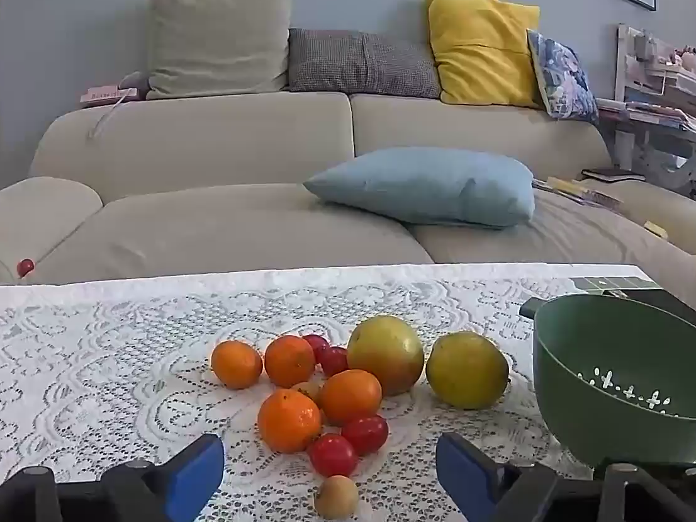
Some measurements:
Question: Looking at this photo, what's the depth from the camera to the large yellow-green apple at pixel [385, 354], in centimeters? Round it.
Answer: Roughly 37 centimeters.

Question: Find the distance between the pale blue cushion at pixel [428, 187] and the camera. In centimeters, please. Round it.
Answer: Roughly 85 centimeters.

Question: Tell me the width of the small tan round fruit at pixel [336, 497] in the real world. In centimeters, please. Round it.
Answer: Roughly 3 centimeters.

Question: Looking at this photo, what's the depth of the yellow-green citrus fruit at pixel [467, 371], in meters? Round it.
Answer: Roughly 0.36 meters.

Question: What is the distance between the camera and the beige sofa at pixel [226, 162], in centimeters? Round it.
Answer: Roughly 125 centimeters.

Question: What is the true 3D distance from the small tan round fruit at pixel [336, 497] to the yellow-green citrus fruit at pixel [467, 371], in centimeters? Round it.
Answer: Roughly 15 centimeters.

